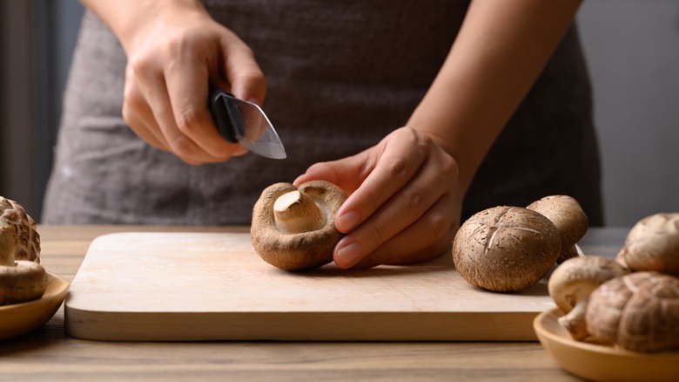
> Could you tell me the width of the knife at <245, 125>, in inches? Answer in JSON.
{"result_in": 1.2}
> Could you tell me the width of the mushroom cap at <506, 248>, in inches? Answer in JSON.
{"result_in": 2.4}
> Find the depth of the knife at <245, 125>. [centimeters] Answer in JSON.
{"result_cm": 82.8}
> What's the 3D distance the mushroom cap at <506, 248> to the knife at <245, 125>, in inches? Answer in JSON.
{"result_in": 8.9}
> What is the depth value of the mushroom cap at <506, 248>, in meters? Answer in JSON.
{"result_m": 0.684}
